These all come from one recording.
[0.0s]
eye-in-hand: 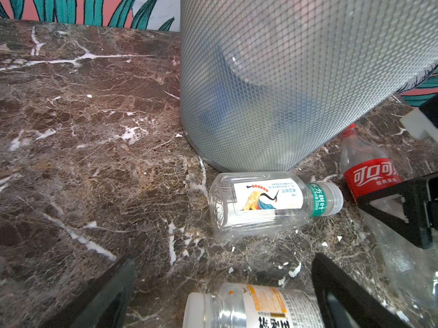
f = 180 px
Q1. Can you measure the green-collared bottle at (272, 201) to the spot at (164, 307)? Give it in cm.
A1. 13.7 centimeters

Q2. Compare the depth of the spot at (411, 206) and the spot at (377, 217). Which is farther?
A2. the spot at (377, 217)

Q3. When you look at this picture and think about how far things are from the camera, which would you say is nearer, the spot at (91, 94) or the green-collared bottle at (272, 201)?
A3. the green-collared bottle at (272, 201)

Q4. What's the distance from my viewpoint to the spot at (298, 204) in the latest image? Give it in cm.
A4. 19.3 centimeters

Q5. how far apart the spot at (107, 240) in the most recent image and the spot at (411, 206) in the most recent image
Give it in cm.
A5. 31.9 centimeters

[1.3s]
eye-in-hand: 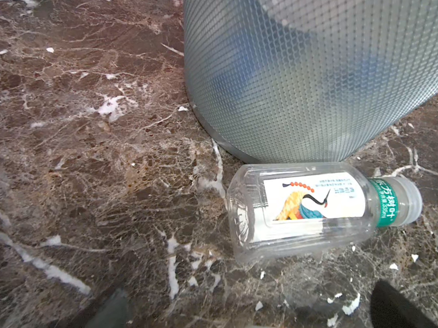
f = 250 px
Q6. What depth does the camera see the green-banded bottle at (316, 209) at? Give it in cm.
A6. 16.7 centimeters

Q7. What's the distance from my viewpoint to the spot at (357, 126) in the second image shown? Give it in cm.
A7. 17.8 centimeters

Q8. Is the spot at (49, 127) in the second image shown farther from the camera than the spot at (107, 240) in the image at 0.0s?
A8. yes

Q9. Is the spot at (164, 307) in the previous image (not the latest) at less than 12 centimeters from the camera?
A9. no

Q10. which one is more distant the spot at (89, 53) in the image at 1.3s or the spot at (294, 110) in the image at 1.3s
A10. the spot at (89, 53) in the image at 1.3s

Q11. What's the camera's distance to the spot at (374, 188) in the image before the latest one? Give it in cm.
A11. 24.6 centimeters

